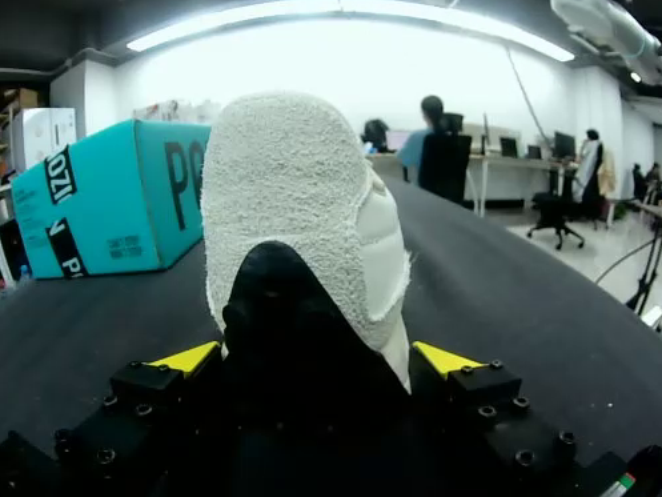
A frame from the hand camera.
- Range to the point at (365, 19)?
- 2440 millimeters
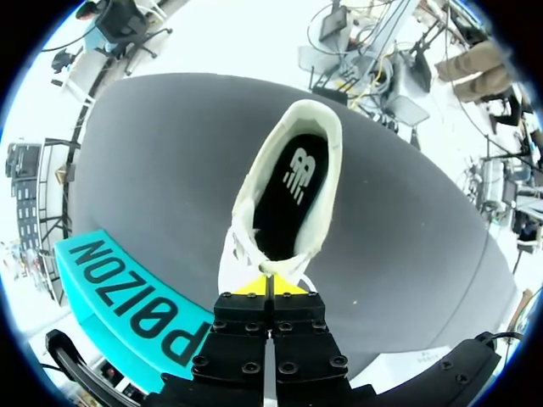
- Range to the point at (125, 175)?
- 268 millimeters
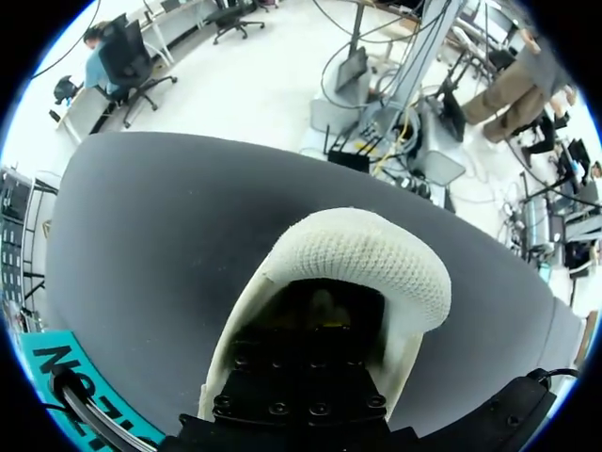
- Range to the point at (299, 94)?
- 1123 millimeters
